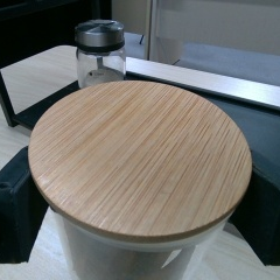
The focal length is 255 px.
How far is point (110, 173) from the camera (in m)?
0.060
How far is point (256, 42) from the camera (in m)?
1.396
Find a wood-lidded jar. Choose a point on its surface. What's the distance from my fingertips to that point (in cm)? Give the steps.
Where the fingertips would meet: pixel (130, 154), depth ≈ 11.2 cm
Wood-lidded jar: pixel (140, 156), depth ≈ 6.4 cm
Forward = object depth − fingertip depth = 6.4 − 11.2 = -4.8 cm
Right of the fingertips ≈ -0.1 cm
Down from the fingertips ≈ -0.2 cm
Straight-line distance = √(forward² + right² + down²) = √((-4.8)² + (-0.1)² + (-0.2)²) = 4.8 cm
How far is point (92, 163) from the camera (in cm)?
6.2
